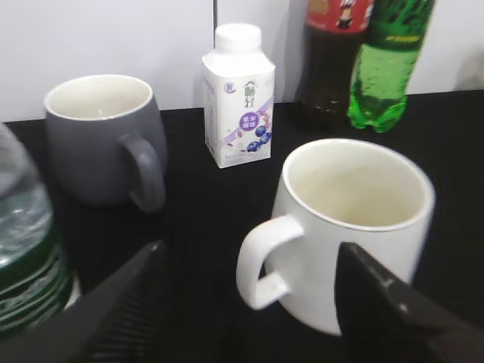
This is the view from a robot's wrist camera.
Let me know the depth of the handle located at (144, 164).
About 25.2 cm.
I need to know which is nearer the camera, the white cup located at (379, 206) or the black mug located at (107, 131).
The white cup.
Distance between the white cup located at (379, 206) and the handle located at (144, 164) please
I get 15.3 cm.
